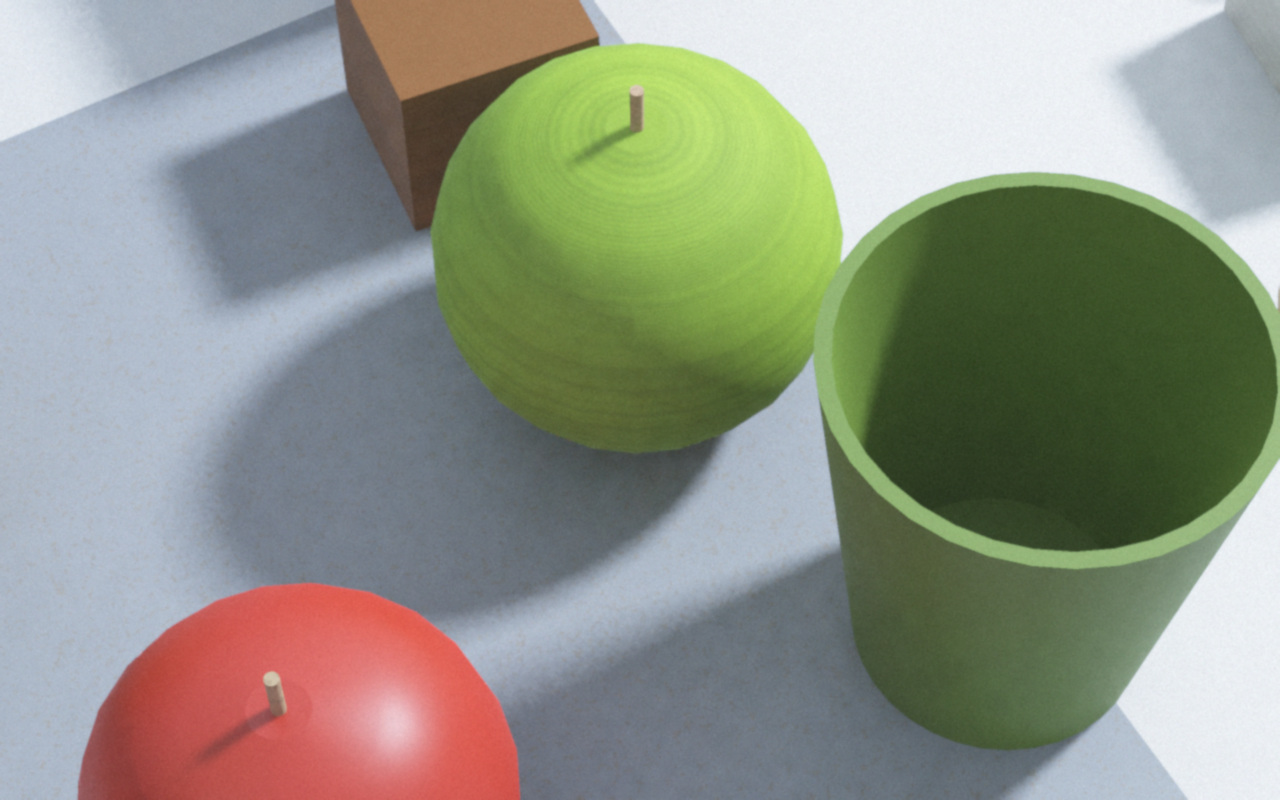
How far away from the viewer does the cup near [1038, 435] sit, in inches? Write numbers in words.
Twenty inches.
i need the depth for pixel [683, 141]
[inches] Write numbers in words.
Nineteen inches.
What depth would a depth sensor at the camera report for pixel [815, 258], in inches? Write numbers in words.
Twenty inches.
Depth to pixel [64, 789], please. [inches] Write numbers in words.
Nineteen inches.
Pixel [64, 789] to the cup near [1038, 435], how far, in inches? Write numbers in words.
Eight inches.
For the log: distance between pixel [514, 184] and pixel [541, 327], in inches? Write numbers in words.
One inch.
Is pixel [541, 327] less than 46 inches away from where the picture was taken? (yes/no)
Yes.
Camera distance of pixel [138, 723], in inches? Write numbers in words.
Seventeen inches.
